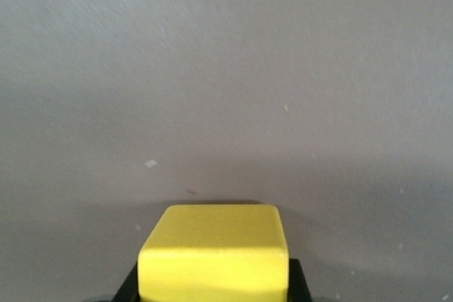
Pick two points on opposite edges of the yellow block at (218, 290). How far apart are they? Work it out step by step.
Physical span ~ 4.9 cm
Edges: (139, 290), (286, 290)
Apparent span = 286 - 139 = 147 px
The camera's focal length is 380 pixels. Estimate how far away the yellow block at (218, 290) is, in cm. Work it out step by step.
Depth = focal length * physical span / apparent span = 380 * 4.9 / 147 = 12.7 cm
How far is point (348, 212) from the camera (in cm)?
17.7
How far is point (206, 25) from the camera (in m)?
0.166
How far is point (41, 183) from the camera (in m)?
0.176
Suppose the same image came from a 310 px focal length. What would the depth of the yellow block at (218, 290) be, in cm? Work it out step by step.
Depth = focal length * physical span / apparent span = 310 * 4.9 / 147 = 10.3 cm
